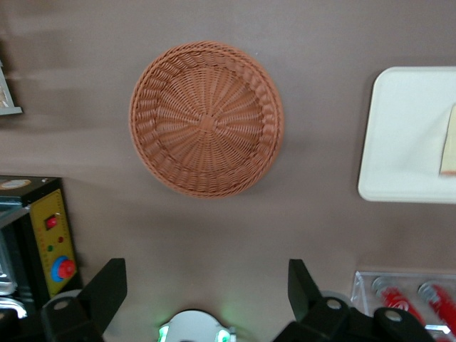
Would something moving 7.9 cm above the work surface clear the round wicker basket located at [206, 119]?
yes
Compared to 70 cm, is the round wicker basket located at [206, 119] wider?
no
